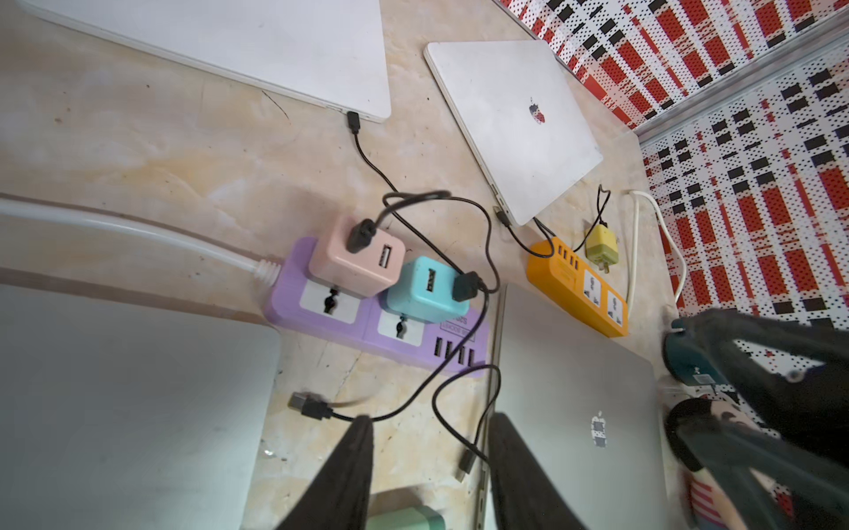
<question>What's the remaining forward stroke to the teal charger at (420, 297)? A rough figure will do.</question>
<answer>about 3 inches</answer>
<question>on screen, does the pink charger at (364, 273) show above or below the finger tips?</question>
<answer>above</answer>
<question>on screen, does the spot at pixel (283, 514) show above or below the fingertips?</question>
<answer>below</answer>
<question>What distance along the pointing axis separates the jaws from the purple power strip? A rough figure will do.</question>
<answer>about 3 inches</answer>
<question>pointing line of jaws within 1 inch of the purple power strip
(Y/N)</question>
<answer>N</answer>
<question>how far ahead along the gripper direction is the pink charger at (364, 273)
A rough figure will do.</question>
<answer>about 3 inches</answer>
